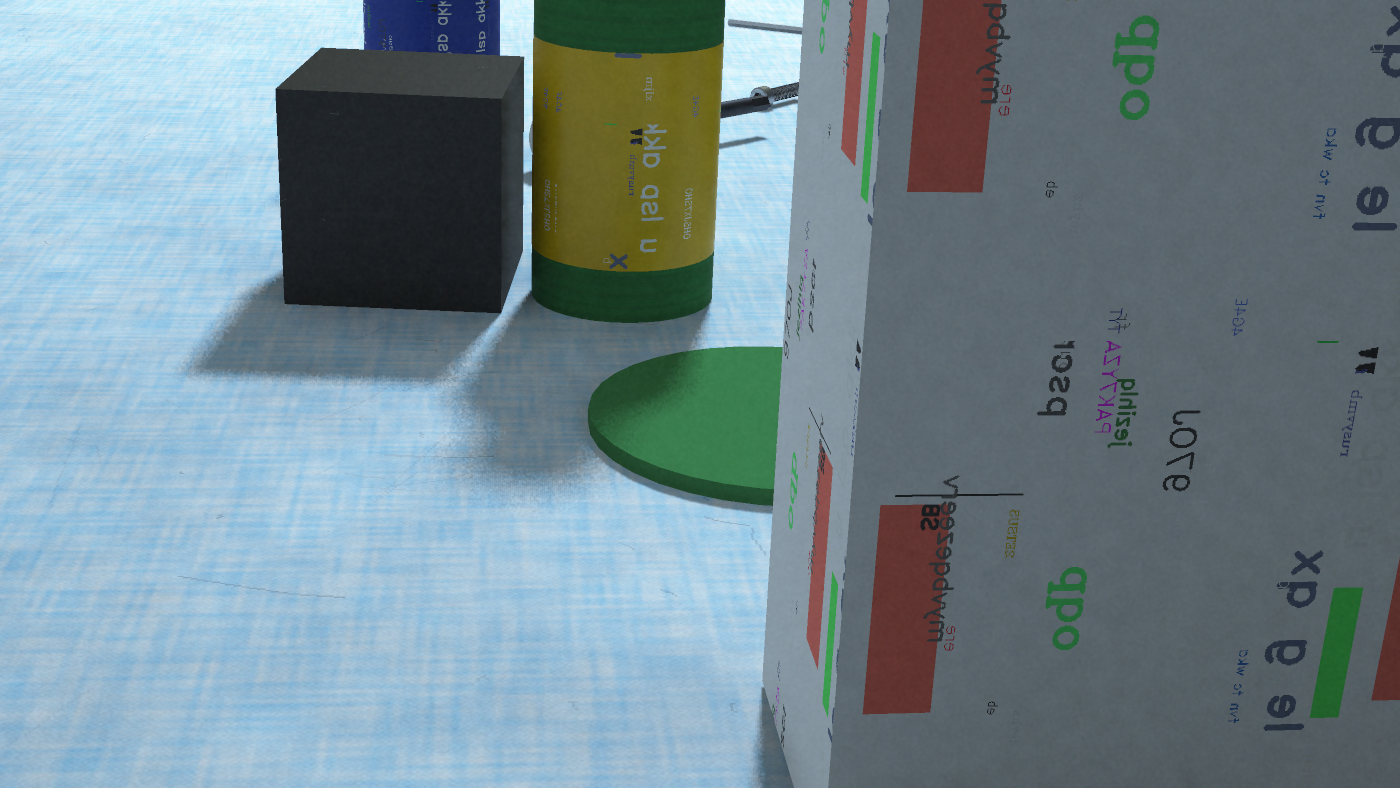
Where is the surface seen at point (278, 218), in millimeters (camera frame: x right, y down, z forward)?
(-137, -57, 591)

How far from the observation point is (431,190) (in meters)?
0.499

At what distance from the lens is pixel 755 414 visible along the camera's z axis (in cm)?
43.7

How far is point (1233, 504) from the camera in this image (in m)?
0.257

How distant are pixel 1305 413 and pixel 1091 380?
0.032 m

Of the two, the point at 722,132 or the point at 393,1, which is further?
the point at 722,132

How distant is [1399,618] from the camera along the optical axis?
0.267 meters

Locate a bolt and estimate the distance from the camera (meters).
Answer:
(777, 92), 0.781 meters

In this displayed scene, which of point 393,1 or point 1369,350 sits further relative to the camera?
point 393,1

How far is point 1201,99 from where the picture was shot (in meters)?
0.235

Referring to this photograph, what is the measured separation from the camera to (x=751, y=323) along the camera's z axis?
1.682ft

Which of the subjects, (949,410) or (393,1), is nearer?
(949,410)

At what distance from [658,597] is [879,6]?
0.156m

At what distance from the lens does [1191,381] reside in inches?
9.81

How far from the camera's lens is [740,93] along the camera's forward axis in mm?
806

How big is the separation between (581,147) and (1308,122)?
11.04 inches

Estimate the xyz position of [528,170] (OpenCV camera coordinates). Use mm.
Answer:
(-62, -81, 663)
